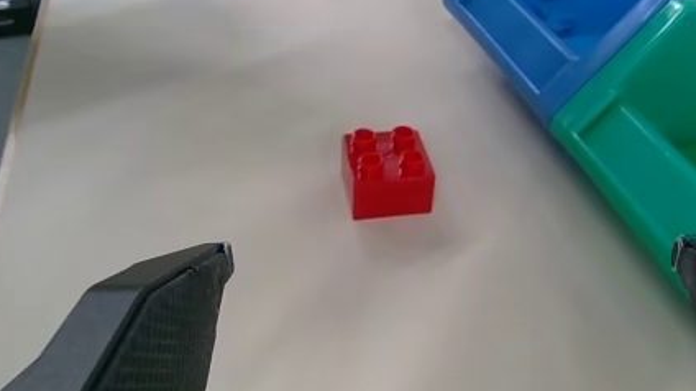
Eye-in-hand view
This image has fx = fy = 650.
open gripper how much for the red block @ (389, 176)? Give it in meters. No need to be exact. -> 0.03 m
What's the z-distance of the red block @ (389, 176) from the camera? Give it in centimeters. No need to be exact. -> 25 cm
